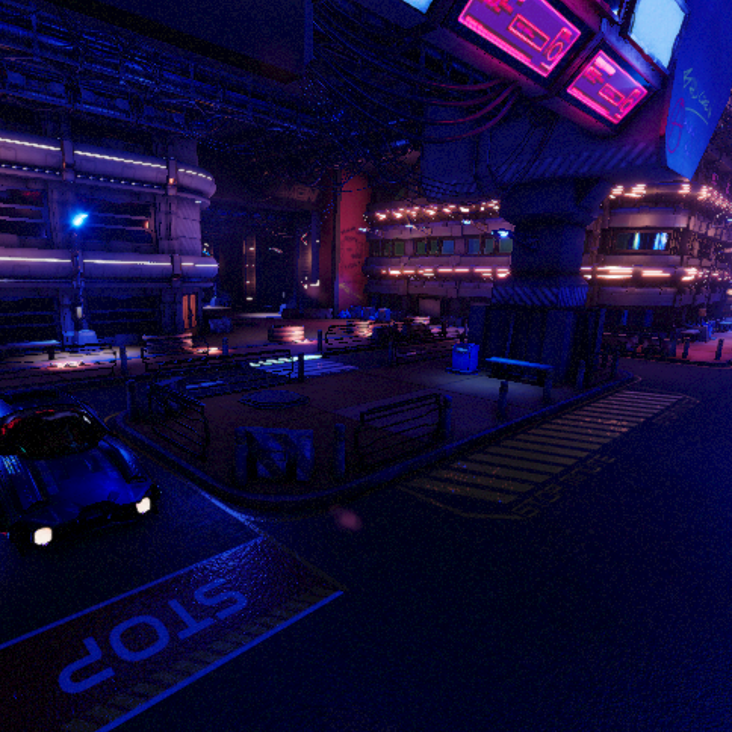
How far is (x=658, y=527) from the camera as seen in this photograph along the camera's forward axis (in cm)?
847

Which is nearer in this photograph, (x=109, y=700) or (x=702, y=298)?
(x=109, y=700)

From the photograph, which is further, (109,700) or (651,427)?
(651,427)

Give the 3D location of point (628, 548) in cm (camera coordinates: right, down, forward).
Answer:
(403, 285, 772)

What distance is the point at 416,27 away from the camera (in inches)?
369

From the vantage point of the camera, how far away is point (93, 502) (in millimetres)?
6333

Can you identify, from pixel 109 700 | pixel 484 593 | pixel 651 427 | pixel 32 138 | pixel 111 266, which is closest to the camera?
pixel 109 700

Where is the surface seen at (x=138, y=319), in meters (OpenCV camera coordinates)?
(-12.29, -2.43, 25.22)

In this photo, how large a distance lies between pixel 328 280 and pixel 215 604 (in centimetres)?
3936

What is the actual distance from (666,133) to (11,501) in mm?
18944

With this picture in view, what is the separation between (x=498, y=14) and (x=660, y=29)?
649 cm

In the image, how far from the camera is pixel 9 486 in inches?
245

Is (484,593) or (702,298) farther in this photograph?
(702,298)

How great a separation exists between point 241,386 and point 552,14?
13.4 metres

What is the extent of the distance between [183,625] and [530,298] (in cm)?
1775

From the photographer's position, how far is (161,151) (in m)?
24.5

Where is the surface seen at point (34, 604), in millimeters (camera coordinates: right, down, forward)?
(-4100, 2943, 5518)

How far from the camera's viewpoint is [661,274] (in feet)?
101

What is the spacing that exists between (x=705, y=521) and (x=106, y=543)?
392 inches

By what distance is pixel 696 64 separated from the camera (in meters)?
16.7

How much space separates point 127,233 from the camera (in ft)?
79.8

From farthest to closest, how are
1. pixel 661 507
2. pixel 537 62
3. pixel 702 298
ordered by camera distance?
pixel 702 298
pixel 537 62
pixel 661 507

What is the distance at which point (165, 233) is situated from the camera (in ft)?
83.5
